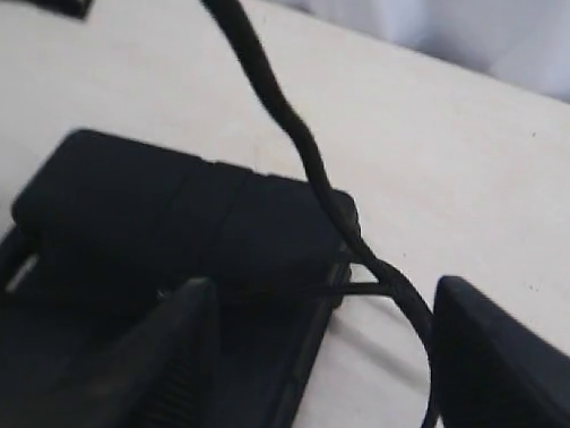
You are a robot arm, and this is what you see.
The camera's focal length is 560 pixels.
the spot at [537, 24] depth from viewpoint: 416 millimeters.
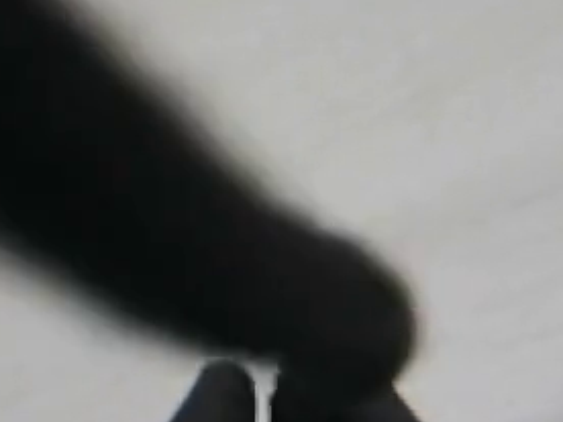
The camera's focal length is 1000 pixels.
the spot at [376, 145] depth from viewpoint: 241 millimeters.
